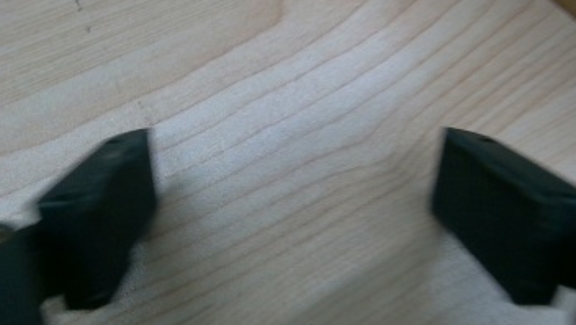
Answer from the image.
**Question:** Taking depth into account, what's the distance between point x=362, y=190 and point x=377, y=77 in metres?
**Answer:** 0.041 m

**Question:** Taking depth into account, what's the distance between point x=547, y=79 and point x=359, y=85 in metres?
**Answer:** 0.064 m

**Question:** Taking depth into account, what's the distance between point x=324, y=38 and point x=496, y=110 in metres?
**Answer:** 0.061 m

**Question:** Does the gap between the lens and point x=359, y=85 exceed 0.07 m?
**Answer:** yes

**Question:** What's the range from the camera to point x=362, y=190 in metres?
**Answer:** 0.104 m

**Question:** please estimate depth for point x=547, y=79
I need it in metres.
**Answer:** 0.123 m

**Question:** Estimate the extra distance from the camera to point x=324, y=38 compared with point x=74, y=144. I need it in metres.
**Answer:** 0.021 m

